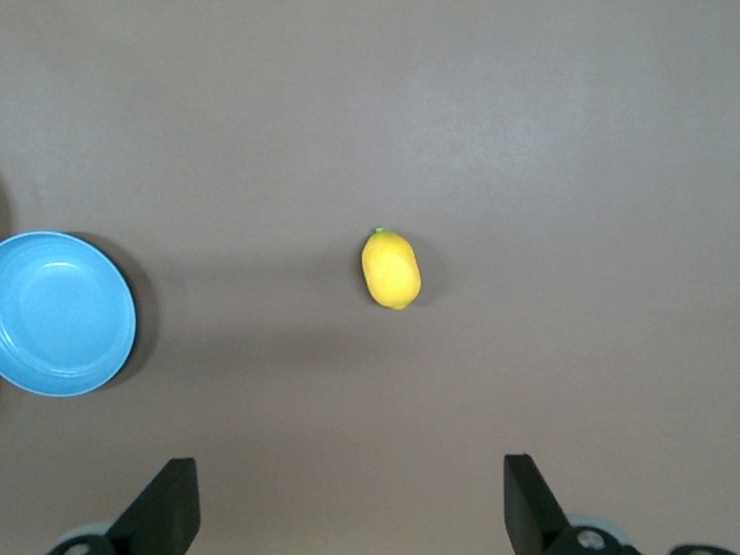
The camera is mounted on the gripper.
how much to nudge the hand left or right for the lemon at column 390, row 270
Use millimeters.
right by 19 millimeters
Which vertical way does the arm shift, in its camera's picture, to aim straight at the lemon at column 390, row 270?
up
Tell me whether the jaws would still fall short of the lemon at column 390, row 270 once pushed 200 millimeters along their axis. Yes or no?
yes
